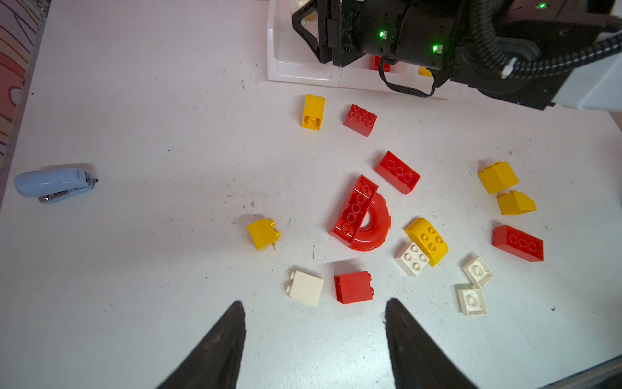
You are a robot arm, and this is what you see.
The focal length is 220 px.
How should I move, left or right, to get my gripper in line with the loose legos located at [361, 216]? right
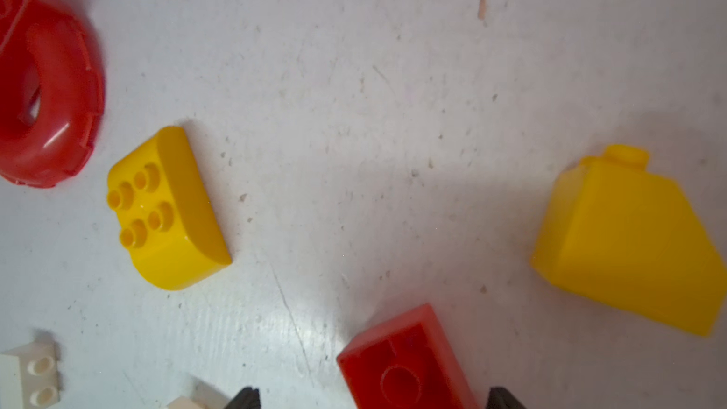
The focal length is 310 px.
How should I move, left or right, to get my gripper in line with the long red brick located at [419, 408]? right
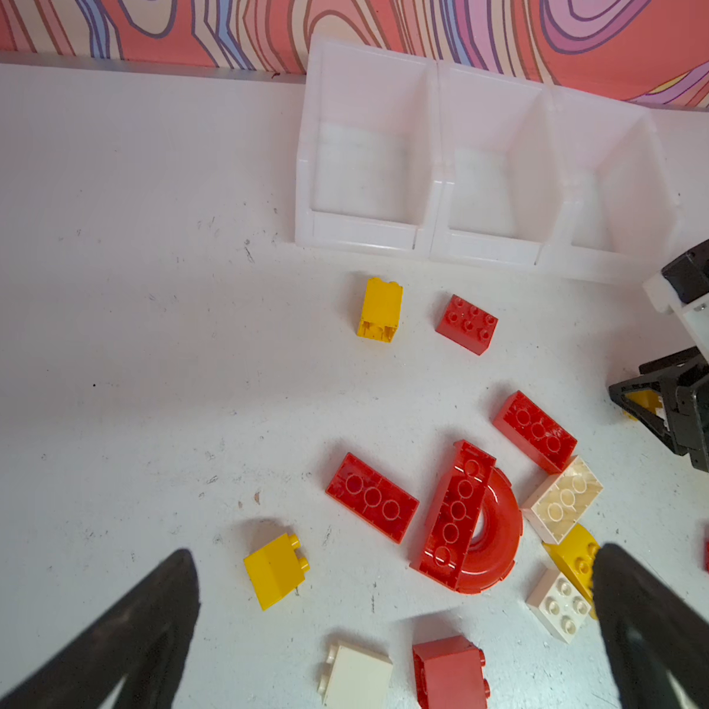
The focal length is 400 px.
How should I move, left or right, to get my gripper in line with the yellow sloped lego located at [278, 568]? left
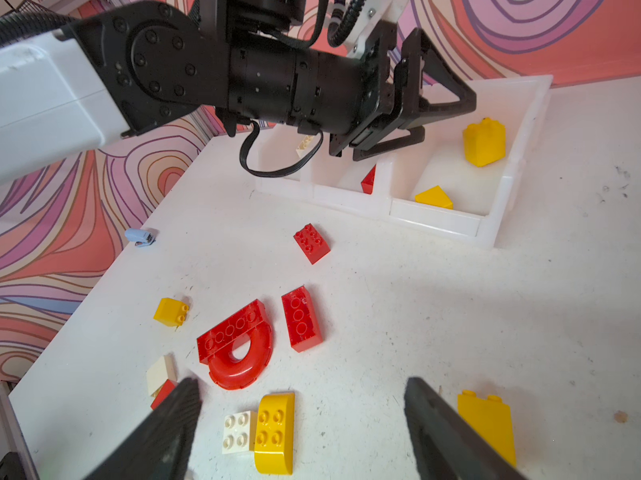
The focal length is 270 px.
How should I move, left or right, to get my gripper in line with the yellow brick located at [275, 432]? left
